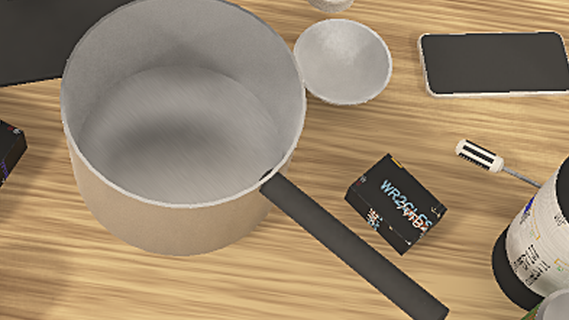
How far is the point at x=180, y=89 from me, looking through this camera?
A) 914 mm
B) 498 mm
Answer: A
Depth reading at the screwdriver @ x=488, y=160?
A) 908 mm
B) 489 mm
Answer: A
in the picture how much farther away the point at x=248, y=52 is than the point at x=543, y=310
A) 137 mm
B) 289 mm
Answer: A
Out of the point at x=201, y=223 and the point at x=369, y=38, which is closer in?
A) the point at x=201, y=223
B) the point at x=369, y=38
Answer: A
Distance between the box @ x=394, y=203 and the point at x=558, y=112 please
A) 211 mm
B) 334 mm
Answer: A
